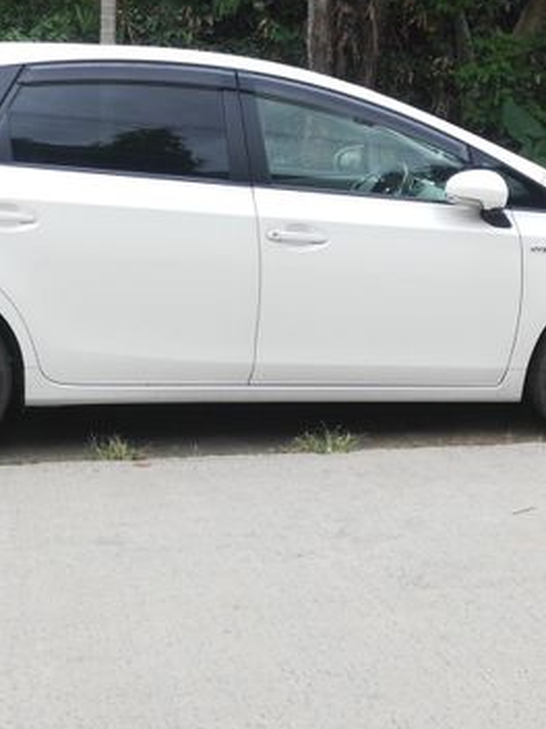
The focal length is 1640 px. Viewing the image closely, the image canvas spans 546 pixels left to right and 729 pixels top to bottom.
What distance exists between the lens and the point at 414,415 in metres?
7.68

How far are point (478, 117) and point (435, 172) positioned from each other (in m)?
8.37

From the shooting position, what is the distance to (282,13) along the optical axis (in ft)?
54.1

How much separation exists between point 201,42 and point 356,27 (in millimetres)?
1725

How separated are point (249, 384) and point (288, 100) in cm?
122

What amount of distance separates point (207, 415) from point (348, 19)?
8.59m

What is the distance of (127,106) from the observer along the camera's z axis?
6.80 metres

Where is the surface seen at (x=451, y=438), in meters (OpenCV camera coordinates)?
(0.79, 0.32, 7.29)

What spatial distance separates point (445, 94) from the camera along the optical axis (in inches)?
630

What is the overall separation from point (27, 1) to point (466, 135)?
10.8 m

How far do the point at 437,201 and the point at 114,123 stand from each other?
4.60 feet

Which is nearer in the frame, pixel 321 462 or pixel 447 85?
pixel 321 462

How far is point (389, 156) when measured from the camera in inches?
275

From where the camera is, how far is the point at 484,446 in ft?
23.2

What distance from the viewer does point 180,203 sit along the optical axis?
6.65 meters

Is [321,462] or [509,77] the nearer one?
[321,462]

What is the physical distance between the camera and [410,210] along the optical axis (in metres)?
6.87

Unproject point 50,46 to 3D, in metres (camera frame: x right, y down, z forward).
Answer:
(-0.94, -1.35, 6.90)

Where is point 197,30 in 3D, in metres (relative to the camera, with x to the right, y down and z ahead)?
(-0.76, -3.35, 16.36)

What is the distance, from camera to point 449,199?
273 inches

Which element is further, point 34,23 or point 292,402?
point 34,23
